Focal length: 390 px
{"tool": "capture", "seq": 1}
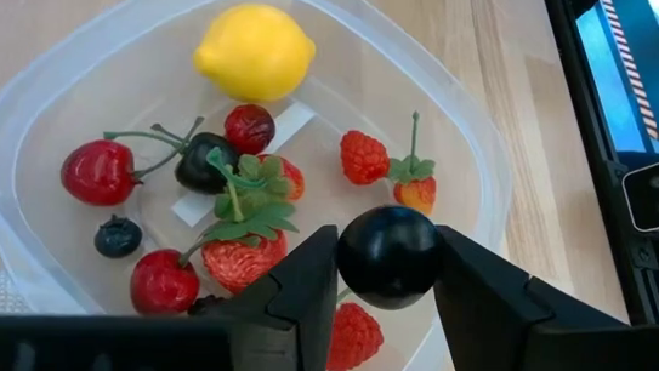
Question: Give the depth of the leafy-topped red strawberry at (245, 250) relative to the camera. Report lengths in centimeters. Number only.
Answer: 14.2

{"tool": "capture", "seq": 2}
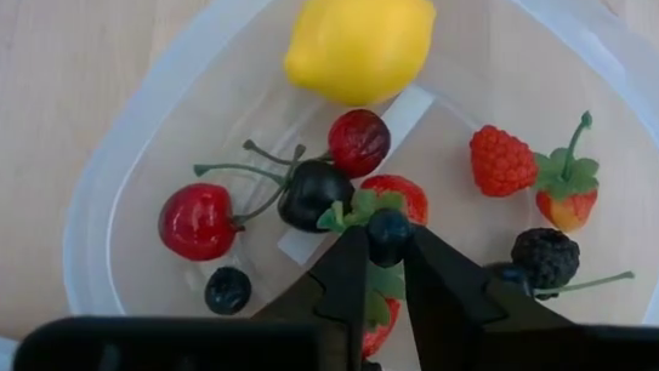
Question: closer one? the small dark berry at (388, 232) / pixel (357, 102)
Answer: small dark berry at (388, 232)

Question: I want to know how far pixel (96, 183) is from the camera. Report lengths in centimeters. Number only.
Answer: 14.8

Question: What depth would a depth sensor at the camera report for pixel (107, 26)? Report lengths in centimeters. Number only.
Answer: 15.6

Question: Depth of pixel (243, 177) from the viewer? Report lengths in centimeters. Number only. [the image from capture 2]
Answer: 15.4

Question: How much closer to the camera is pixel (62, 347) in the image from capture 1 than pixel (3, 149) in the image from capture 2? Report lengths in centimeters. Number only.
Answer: 10.9

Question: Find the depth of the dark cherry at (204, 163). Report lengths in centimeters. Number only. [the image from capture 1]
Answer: 15.4

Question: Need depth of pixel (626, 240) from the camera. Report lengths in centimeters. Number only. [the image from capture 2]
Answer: 17.1

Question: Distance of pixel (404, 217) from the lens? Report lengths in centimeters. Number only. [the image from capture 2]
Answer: 10.2

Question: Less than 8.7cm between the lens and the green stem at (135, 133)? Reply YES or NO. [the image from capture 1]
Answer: NO

